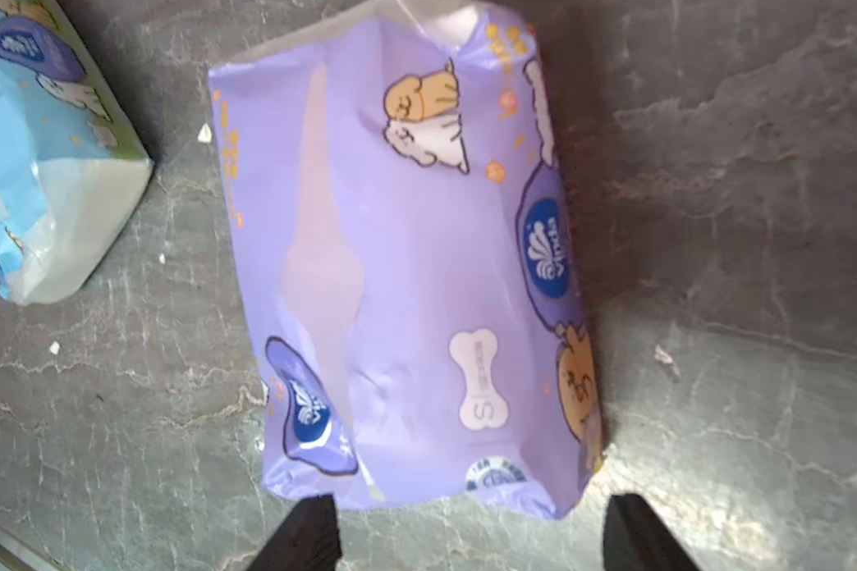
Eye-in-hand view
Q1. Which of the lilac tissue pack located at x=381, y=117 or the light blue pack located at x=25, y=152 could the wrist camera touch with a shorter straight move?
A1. the lilac tissue pack

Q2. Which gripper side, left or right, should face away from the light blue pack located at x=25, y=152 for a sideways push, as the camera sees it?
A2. right

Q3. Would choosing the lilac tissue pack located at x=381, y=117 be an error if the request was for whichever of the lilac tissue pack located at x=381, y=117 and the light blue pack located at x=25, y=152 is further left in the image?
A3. yes

